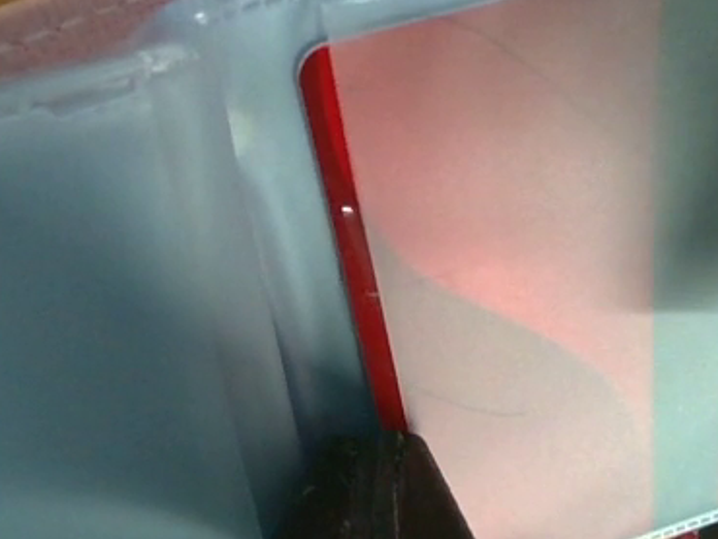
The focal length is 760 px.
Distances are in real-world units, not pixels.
straight-line distance the spot at pixel (356, 192) to the spot at pixel (635, 128) = 33 millimeters
Euclidean distance the spot at pixel (460, 382) to the spot at pixel (233, 454) = 28 millimeters
lens-to-spot at pixel (181, 45) distance = 61 millimeters
depth reading for the spot at pixel (233, 454) = 83 millimeters
distance between the spot at pixel (363, 439) and the spot at pixel (208, 336) = 25 millimeters
distance from camera to the spot at pixel (635, 128) = 83 millimeters
the spot at pixel (460, 382) depth value = 93 millimeters
